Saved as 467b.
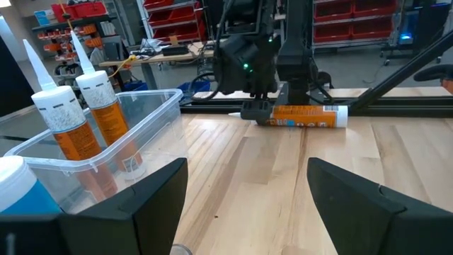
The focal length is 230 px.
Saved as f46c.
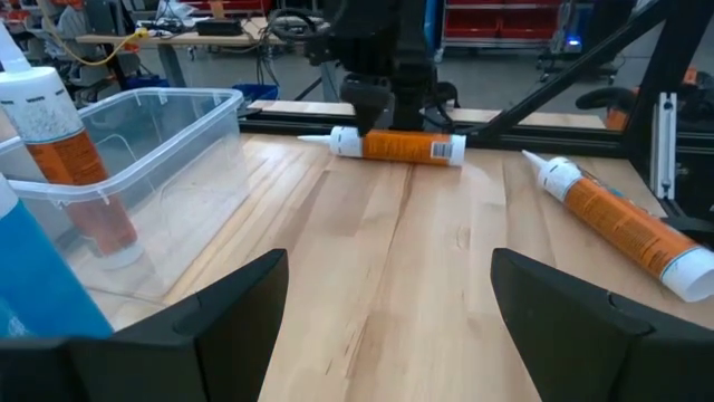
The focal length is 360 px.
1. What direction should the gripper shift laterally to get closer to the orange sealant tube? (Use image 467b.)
right
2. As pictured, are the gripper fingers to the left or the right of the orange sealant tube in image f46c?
left
